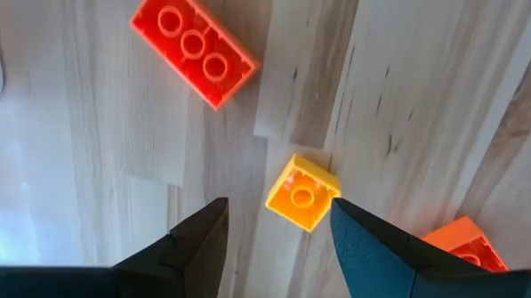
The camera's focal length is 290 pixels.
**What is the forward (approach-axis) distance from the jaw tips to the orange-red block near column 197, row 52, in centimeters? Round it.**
Still 6cm.

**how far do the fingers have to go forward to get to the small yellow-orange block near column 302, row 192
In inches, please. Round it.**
It's 2in.

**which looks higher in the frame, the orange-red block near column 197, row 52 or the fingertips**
In the frame, the orange-red block near column 197, row 52 appears higher than the fingertips.

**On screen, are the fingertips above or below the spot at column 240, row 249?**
The fingertips appear above the spot at column 240, row 249 in the camera image.

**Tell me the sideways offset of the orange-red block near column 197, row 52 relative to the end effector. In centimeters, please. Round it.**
Approximately 4cm to the left.

